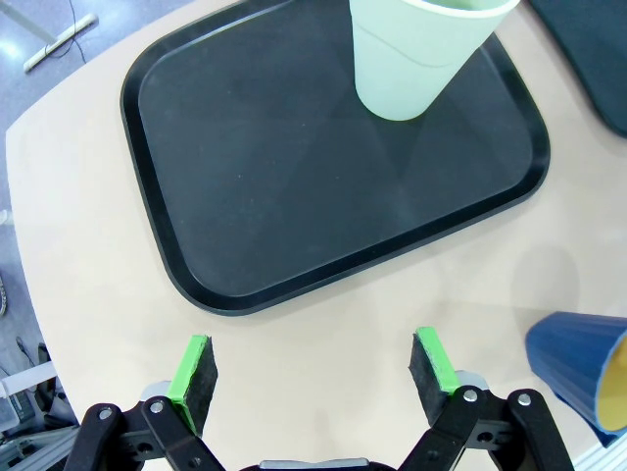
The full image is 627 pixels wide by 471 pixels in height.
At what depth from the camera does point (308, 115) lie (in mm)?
279

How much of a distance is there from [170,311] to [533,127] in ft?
1.173

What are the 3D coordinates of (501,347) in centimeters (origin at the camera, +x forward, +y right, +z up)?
(26.7, 16.2, -9.1)

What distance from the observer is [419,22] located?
127 mm

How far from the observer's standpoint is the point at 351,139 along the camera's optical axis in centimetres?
27.6

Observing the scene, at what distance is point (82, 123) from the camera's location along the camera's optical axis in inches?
11.66

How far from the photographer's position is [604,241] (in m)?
0.263

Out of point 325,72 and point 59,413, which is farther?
point 59,413

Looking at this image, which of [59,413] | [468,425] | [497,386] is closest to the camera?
[468,425]

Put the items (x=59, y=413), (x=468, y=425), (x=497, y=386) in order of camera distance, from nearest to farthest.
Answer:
1. (x=468, y=425)
2. (x=497, y=386)
3. (x=59, y=413)

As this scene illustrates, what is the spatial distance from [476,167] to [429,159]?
42 mm

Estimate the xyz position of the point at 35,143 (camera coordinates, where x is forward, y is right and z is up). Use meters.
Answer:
(0.300, -0.311, 0.111)

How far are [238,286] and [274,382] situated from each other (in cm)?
8.5

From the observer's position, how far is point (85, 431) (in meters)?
0.076

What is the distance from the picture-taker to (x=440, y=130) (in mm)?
272

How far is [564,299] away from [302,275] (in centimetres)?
24.0

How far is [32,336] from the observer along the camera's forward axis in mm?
1200

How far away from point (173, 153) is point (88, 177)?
9.9 cm

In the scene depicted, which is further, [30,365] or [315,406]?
[30,365]

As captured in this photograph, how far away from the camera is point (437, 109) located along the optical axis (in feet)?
0.896

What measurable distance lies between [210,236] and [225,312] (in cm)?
6.2

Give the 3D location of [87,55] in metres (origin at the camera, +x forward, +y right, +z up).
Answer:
(1.249, -1.046, 0.867)

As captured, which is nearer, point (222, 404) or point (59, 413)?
point (222, 404)
